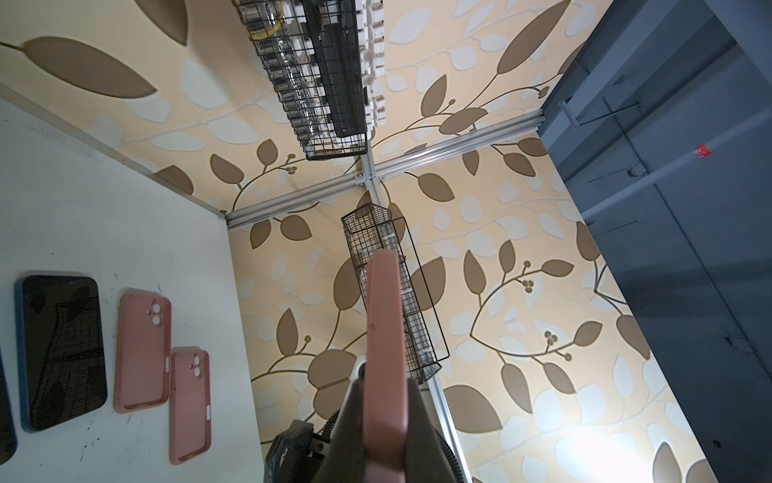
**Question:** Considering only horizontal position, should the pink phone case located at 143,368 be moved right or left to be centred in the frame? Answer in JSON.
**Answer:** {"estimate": "right"}

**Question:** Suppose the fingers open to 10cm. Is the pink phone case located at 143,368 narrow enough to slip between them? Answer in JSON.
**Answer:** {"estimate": true}

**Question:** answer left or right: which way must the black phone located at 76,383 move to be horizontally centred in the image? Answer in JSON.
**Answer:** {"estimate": "right"}

